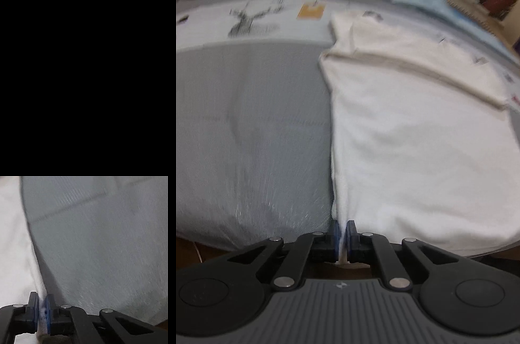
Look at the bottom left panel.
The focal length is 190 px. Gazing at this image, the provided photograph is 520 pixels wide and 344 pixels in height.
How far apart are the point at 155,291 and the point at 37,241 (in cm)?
15.7

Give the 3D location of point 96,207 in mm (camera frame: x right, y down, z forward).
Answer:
(18, -71, 251)

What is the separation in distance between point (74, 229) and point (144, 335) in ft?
0.61

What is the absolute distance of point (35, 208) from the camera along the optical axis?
10.32 inches

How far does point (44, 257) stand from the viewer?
227 millimetres

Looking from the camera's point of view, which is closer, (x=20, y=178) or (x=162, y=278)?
(x=162, y=278)

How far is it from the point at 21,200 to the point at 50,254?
0.11 metres

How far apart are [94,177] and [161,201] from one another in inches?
4.32

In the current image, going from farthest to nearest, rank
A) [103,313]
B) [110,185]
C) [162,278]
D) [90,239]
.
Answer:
1. [110,185]
2. [90,239]
3. [162,278]
4. [103,313]

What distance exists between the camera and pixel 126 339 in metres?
0.07

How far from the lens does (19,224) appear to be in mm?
251

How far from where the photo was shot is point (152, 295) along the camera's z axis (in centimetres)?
19.4

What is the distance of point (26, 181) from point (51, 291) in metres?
0.20

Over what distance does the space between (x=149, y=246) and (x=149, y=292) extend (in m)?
0.06

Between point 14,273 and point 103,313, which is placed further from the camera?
point 14,273

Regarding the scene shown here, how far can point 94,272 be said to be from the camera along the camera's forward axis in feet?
0.70

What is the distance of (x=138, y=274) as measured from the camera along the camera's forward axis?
206mm

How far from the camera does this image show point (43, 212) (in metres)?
0.26

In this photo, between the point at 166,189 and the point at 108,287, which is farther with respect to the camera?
the point at 166,189

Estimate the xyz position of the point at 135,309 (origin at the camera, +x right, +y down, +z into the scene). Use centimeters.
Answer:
(5.6, 5.1, 19.0)

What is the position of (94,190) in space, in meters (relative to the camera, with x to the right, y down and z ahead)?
(0.019, -0.100, 0.264)

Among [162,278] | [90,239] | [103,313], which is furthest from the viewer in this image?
[90,239]

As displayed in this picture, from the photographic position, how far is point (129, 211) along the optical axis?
24.2 cm
